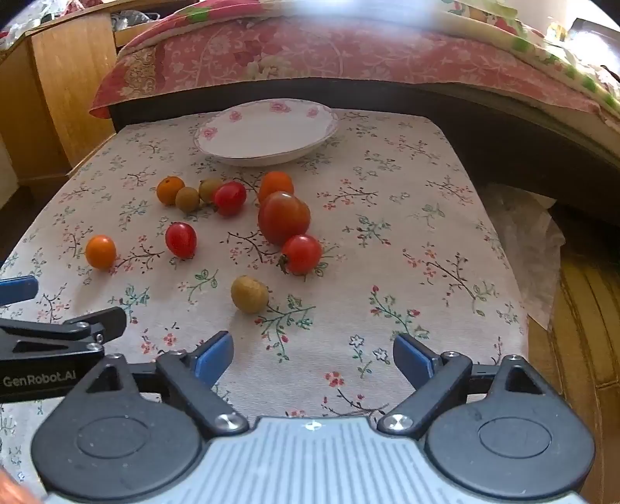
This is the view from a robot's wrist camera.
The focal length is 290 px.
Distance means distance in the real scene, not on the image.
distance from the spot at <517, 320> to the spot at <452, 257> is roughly 79 mm
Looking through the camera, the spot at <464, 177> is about 300 mm away.
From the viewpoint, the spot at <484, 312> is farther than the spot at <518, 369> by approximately 121 mm.
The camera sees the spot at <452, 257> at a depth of 226 mm.
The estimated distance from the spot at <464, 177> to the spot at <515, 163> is 266 mm.
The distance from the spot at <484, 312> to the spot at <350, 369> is 114 mm.
